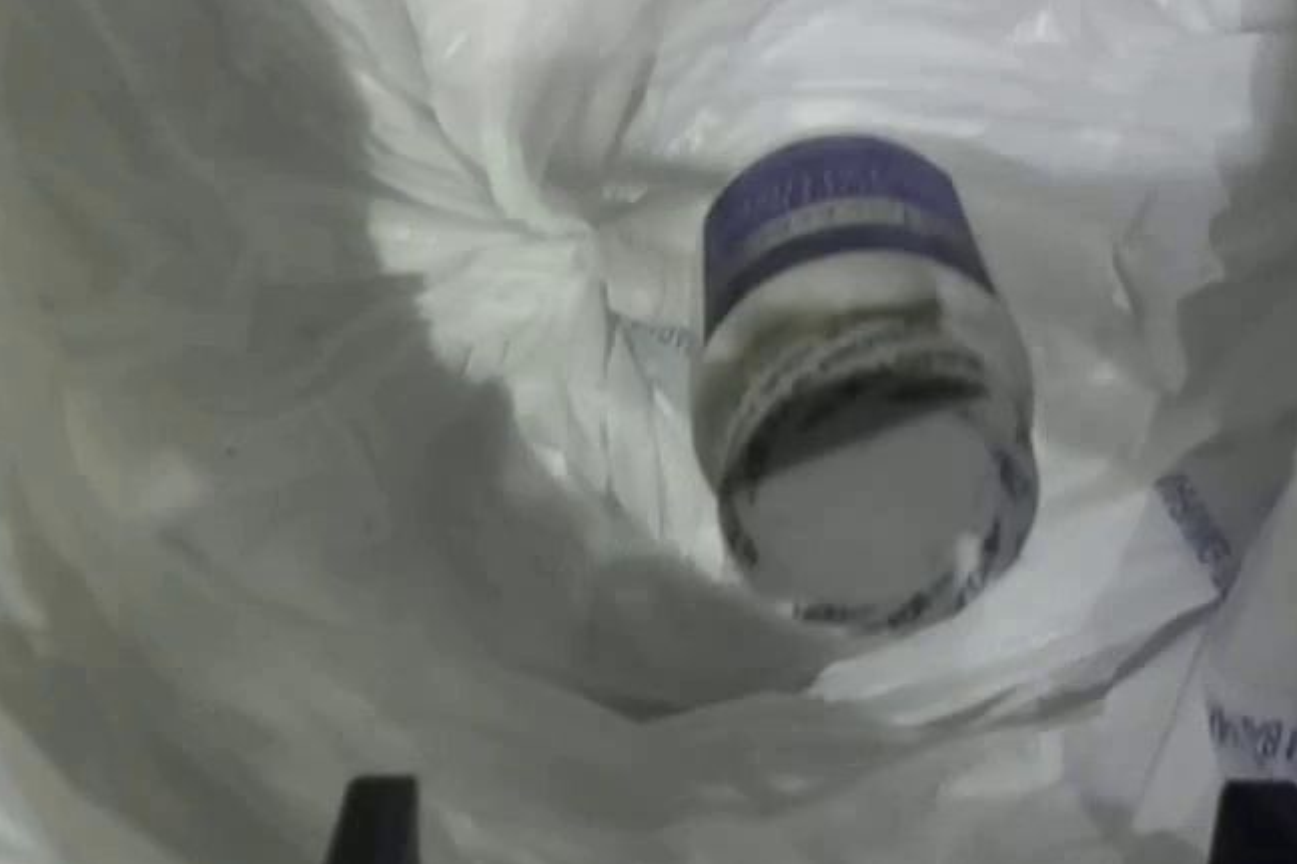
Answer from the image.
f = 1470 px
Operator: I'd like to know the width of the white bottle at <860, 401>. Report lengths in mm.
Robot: 44 mm
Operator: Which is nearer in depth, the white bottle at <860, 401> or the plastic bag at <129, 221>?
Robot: the white bottle
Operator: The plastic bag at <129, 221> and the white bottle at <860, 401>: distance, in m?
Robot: 0.140 m
